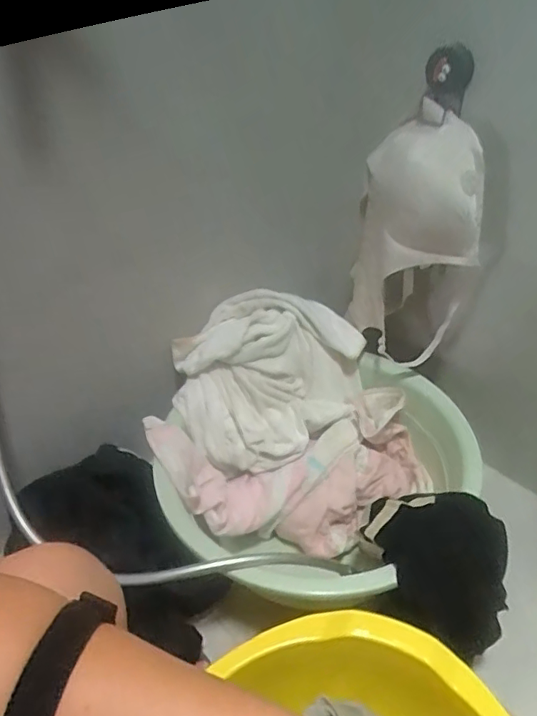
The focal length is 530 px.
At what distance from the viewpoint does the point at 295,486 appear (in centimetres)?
81.2

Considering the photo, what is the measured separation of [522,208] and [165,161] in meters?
0.505

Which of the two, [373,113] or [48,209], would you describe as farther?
[373,113]

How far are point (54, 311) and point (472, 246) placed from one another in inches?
26.17

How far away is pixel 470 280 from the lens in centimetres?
83.4

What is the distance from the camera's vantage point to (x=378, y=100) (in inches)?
31.52

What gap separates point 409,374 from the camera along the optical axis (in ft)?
2.953

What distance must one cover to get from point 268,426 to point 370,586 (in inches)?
11.88

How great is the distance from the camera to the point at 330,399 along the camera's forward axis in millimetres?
921

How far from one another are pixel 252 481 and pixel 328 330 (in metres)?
0.279

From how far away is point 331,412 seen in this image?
0.873 metres

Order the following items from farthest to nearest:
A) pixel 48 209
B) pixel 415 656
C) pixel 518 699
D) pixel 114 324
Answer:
pixel 114 324, pixel 518 699, pixel 48 209, pixel 415 656

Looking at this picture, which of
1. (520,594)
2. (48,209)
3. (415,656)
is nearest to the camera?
(415,656)

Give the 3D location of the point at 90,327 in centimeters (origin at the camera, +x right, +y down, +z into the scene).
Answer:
(-32.0, -5.4, 95.8)

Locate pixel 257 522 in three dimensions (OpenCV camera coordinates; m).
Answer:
(-0.016, 0.245, 0.794)

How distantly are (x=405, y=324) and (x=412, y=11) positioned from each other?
0.540 meters

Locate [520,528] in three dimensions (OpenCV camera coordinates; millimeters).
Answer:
(411, 278, 870)

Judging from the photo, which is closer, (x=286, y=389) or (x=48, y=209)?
(x=48, y=209)

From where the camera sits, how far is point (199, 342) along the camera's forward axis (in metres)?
0.904

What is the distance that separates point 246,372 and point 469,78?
0.523m

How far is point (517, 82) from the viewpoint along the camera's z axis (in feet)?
2.108

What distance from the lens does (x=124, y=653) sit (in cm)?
25.0
